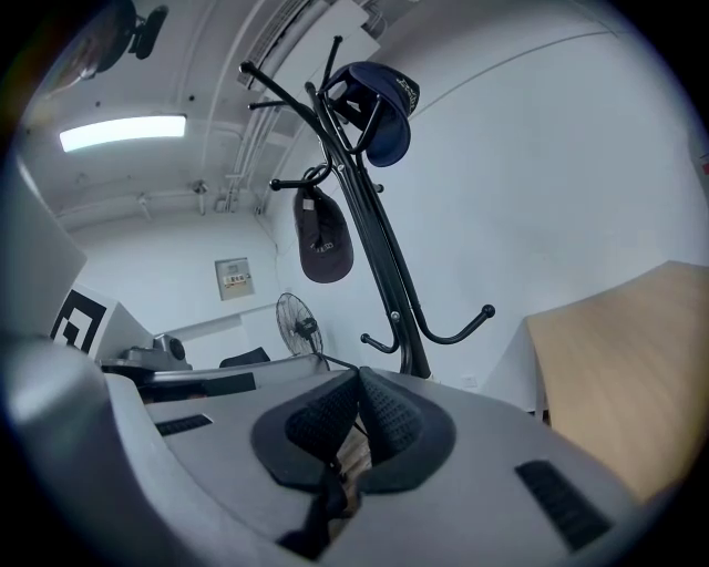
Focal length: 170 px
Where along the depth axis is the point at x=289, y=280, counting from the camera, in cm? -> 221.7 cm
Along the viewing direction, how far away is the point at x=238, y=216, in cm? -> 216.2 cm
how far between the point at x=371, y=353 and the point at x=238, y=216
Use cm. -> 267.3 cm
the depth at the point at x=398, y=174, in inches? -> 39.6 in
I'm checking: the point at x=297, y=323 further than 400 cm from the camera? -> nope
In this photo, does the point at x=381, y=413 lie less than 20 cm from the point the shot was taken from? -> yep
